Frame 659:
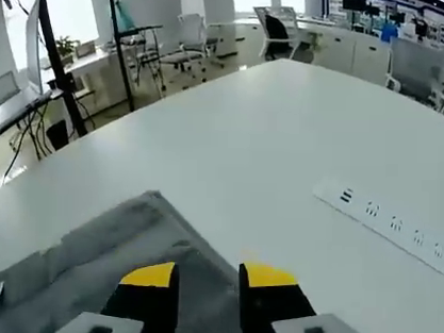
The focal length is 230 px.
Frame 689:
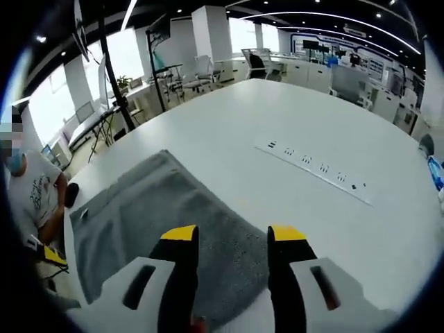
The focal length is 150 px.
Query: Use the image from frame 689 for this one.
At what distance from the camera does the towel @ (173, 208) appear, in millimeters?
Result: 227
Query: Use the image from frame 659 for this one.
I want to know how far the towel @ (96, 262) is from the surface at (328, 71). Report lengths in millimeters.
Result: 848
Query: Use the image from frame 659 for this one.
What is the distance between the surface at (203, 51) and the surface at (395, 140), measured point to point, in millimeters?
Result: 2879
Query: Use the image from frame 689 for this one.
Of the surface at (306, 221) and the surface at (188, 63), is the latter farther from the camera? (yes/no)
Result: Yes
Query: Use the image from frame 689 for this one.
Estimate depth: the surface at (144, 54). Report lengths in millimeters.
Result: 2826
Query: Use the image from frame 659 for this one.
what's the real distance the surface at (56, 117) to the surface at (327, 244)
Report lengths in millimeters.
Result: 2359
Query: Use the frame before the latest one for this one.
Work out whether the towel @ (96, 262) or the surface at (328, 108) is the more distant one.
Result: surface at (328, 108)
